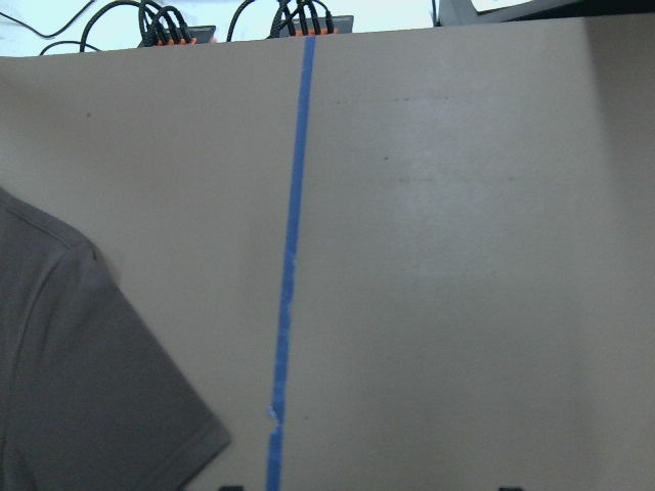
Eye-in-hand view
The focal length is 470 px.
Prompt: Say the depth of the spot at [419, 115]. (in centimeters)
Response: 40.6 cm

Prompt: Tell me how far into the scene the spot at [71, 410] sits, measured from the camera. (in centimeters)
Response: 36.1 cm

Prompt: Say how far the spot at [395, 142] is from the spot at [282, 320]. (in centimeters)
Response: 17.5 cm

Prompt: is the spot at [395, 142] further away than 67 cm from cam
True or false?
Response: False

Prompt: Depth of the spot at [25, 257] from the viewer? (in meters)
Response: 0.415 m

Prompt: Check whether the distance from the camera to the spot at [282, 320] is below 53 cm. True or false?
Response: True

